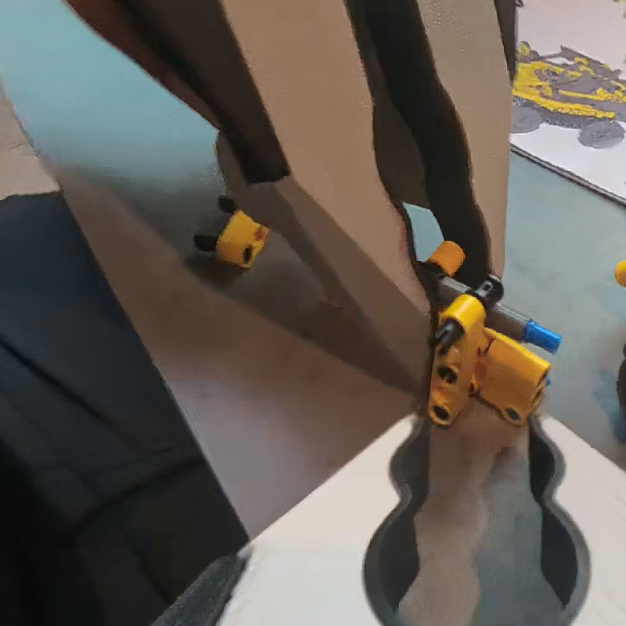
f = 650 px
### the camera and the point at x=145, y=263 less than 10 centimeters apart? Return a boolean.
false

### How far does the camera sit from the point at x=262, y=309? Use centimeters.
20.6 centimeters.

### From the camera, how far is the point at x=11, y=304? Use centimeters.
The camera is 36.7 centimeters from the point at x=11, y=304.

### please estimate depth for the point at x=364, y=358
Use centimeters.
It's 19.0 centimeters away.

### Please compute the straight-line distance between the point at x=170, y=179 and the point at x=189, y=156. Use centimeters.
Around 1.1 centimeters.

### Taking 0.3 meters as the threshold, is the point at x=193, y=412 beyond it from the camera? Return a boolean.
false

